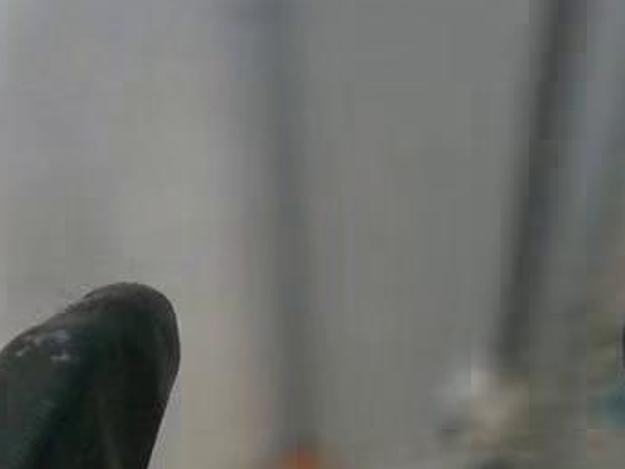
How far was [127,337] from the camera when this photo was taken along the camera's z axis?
8.5cm

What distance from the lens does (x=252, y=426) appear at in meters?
0.852

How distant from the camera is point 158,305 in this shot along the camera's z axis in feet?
0.329

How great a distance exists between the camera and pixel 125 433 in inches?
3.24

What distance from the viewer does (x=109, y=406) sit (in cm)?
7.8

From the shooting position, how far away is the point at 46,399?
6.8 centimetres

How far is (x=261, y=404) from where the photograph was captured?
843mm

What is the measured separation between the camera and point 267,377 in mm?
832
